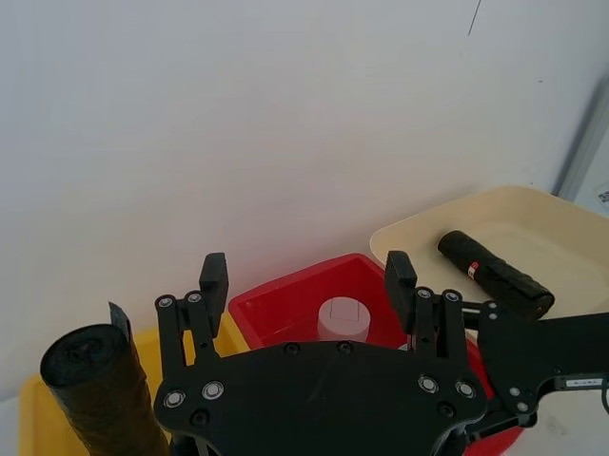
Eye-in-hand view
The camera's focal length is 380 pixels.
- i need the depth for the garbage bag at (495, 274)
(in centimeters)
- 51.3 centimeters
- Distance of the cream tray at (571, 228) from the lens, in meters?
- 0.622 meters
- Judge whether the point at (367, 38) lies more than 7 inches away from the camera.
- yes
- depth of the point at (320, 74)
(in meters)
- 0.391 meters
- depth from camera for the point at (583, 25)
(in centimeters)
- 58.4 centimeters
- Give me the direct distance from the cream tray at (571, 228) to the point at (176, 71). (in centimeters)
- 65.0 centimeters
